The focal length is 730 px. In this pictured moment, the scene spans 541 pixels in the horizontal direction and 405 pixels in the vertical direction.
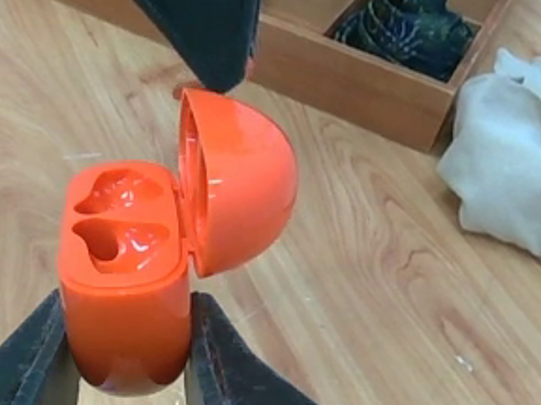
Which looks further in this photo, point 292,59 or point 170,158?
point 292,59

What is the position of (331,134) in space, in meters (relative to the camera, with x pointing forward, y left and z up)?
(0.478, -0.038, 0.044)

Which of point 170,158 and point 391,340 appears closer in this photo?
point 391,340

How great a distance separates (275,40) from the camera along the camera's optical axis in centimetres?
47.6

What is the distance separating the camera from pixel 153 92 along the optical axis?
0.479 meters

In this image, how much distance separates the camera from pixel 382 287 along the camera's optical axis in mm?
395

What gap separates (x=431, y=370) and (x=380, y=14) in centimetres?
23.0

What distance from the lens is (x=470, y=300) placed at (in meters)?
0.399

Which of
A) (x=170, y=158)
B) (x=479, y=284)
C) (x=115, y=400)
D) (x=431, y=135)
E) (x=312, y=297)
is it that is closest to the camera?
(x=115, y=400)

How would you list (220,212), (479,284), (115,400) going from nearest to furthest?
(220,212) < (115,400) < (479,284)

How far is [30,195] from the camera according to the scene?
1.301 ft

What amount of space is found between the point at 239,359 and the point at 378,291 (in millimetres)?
294

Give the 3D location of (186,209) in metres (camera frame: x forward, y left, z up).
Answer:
(0.121, 0.014, -0.001)

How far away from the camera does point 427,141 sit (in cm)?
47.2

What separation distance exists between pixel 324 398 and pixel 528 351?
112mm

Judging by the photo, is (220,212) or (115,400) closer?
(220,212)

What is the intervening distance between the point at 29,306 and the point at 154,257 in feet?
0.849

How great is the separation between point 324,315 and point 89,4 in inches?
11.77

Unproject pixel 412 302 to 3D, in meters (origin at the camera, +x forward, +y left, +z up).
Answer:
(0.391, -0.072, -0.052)

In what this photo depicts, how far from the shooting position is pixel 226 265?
10.9cm

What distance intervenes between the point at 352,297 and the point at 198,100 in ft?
0.909

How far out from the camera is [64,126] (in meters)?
0.442

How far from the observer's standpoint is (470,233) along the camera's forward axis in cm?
43.5
